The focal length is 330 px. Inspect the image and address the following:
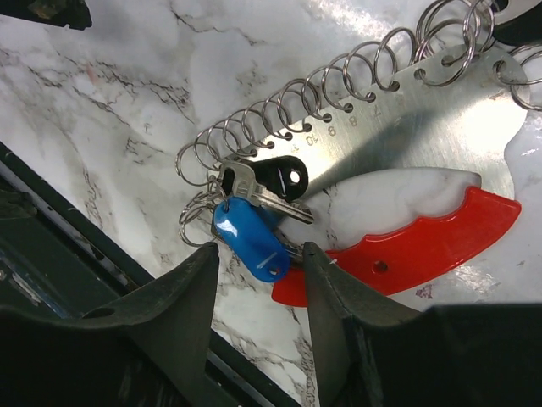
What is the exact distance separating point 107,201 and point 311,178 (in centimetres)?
14.3

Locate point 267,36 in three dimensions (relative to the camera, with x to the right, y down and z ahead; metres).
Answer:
(-0.003, -0.078, 0.153)

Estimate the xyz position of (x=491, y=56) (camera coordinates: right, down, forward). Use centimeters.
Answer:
(8.1, -5.5, 12.1)

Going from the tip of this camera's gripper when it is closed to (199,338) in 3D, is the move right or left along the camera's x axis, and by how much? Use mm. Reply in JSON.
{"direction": "left", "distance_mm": 18}

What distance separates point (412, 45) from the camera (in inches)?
5.19

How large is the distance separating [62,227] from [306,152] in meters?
0.203

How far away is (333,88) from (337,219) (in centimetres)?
6.1

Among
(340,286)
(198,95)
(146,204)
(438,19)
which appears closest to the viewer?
(340,286)

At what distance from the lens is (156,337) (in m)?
0.070

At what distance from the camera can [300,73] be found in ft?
0.496

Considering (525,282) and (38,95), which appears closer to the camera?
(525,282)

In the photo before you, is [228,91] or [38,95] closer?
[228,91]

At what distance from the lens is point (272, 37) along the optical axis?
0.498 ft

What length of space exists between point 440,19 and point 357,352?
0.426 ft

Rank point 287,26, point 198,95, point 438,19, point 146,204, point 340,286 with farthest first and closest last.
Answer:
point 146,204, point 198,95, point 287,26, point 438,19, point 340,286

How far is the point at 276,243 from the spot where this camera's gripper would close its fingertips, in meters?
0.019

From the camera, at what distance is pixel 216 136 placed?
0.176 metres

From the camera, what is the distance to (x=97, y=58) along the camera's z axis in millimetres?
192

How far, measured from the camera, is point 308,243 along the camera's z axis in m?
0.140

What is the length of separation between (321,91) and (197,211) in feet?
0.310

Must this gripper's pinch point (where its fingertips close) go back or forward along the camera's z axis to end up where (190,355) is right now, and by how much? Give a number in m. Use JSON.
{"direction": "back", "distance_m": 0.053}

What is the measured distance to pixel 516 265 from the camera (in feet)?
0.452

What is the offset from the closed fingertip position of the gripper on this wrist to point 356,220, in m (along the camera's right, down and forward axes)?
(0.046, -0.012, 0.010)

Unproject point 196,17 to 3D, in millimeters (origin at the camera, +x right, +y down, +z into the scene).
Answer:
(-38, -93, 163)

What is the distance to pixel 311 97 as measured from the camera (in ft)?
0.497

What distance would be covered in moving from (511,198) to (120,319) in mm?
144

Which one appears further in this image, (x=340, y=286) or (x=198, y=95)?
(x=198, y=95)
